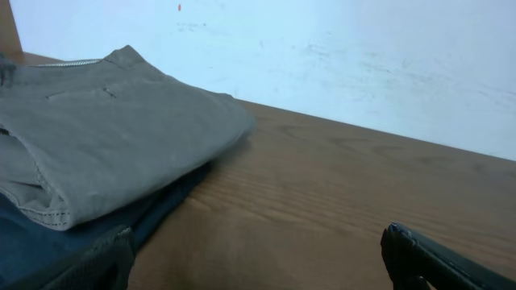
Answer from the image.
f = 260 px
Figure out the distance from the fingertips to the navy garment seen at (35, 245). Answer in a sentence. The navy garment seen at (35, 245) sits 16.5 centimeters from the gripper's fingertips.
